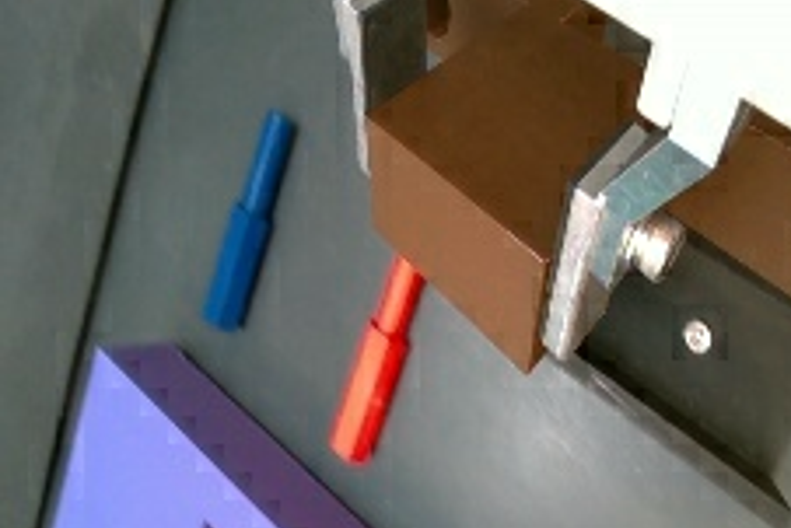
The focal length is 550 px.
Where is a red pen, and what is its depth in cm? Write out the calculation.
Location: (376, 375)
Opposite edges: (357, 354), (400, 368)
Apparent span = √((400 − 357)² + (368 − 354)²) = 45 px
True span ≈ 2.3 cm
Distance = focal length × true span ÷ apparent span = 550 × 2.3 ÷ 45 = 28.1 cm
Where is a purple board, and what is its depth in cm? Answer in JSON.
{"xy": [183, 519], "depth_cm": 28.8}
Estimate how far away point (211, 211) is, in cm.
34.4
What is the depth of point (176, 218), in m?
0.355
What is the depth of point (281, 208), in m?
0.324
